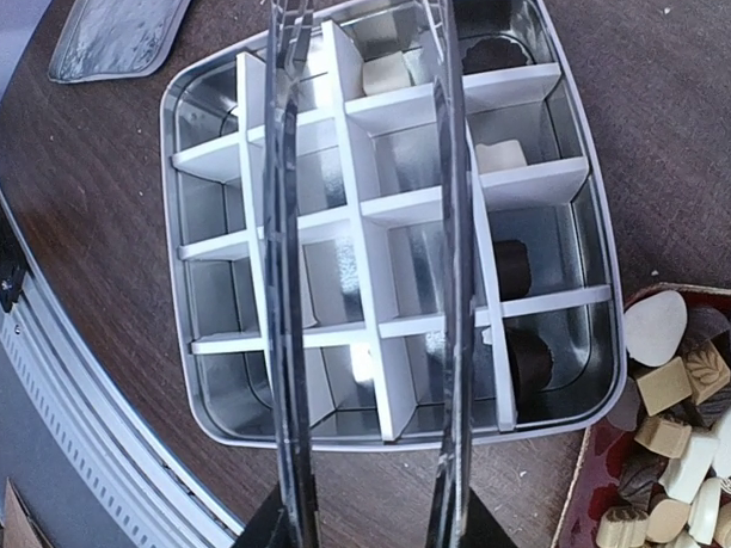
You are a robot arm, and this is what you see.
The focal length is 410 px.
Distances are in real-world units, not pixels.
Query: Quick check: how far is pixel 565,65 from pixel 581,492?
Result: 19.6 cm.
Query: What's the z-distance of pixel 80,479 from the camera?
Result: 28.0 cm.
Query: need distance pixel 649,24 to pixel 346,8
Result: 16.6 cm.
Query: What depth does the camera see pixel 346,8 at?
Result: 14.8 cm.
